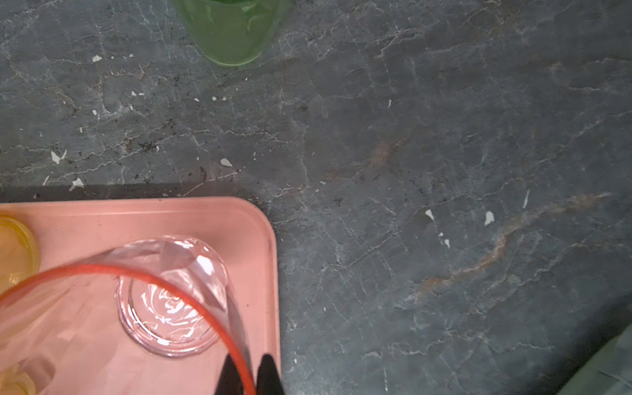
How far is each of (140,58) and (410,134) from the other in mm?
216

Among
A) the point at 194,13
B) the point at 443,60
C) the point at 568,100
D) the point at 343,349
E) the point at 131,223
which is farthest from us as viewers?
the point at 568,100

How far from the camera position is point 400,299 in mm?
252

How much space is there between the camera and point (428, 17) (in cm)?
26.8

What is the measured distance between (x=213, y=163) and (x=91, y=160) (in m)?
0.091

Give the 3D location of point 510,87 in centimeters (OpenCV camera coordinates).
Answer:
(15.0, -8.3, 28.2)

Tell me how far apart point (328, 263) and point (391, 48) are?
166 mm

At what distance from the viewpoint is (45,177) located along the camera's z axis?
18.9cm

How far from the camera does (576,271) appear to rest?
0.946 ft

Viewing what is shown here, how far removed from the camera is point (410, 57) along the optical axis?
26.3 centimetres

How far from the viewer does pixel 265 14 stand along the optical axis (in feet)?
0.528

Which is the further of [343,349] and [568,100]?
[568,100]

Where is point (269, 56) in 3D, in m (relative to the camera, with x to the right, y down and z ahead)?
(-0.038, -0.103, 0.234)

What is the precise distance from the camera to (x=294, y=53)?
23.9 centimetres

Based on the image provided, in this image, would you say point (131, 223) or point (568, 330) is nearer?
point (131, 223)

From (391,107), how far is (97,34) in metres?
0.232

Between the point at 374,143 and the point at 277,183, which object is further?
the point at 374,143

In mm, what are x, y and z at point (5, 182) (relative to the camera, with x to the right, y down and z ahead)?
(-225, -10, 182)

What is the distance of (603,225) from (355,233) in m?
0.198

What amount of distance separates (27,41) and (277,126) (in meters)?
0.198

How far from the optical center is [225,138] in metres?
0.223

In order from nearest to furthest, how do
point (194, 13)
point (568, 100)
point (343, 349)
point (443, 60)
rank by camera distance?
point (194, 13) < point (343, 349) < point (443, 60) < point (568, 100)

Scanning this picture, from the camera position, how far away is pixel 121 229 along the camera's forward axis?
0.648ft
